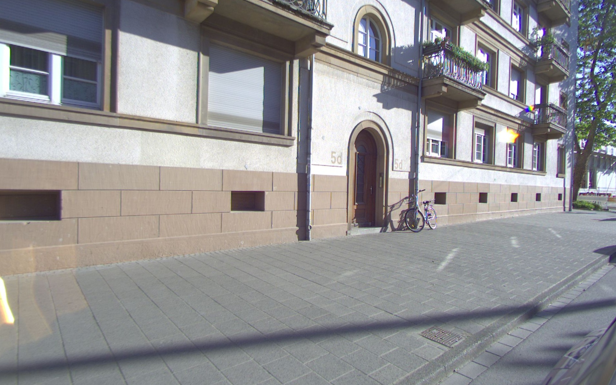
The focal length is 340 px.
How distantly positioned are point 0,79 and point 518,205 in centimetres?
1937

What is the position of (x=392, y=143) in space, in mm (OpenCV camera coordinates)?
(2544, -1419, 10317)

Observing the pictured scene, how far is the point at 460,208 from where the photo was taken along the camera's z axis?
516 inches

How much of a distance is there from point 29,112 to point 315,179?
5.51 m

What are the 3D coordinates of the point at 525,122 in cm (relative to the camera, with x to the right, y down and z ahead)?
(1093, -338, 1732)

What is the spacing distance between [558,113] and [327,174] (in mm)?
16450

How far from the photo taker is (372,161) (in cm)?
1021

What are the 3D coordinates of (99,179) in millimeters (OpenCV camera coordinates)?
(-3299, -194, 5324)

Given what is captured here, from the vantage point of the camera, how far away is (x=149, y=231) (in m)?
5.87

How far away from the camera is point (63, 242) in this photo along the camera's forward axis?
199 inches

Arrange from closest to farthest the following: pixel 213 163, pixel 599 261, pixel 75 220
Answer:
1. pixel 75 220
2. pixel 213 163
3. pixel 599 261

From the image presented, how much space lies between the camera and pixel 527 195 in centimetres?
1782

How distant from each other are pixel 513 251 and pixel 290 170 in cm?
533

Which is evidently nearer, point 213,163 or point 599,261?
point 213,163

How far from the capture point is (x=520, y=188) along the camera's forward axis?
17.1 metres

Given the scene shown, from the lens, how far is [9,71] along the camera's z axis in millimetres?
4841

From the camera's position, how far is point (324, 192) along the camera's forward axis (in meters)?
8.51

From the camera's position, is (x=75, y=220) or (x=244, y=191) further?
(x=244, y=191)

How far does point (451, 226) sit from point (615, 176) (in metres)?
68.0

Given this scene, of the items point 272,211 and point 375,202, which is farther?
point 375,202

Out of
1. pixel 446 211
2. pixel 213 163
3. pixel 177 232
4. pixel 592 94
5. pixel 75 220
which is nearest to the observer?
pixel 75 220

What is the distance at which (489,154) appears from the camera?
15.3 metres

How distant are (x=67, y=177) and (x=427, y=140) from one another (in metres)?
10.2
